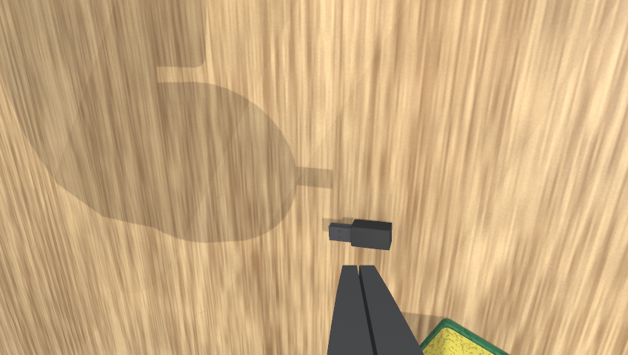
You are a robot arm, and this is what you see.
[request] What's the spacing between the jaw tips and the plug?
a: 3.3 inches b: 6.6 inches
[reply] a
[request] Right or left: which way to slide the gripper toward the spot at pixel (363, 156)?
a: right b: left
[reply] a
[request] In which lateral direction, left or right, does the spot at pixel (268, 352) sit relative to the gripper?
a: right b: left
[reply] b
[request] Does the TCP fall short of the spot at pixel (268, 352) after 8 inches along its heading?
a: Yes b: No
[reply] b
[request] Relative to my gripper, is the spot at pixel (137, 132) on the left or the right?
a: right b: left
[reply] b
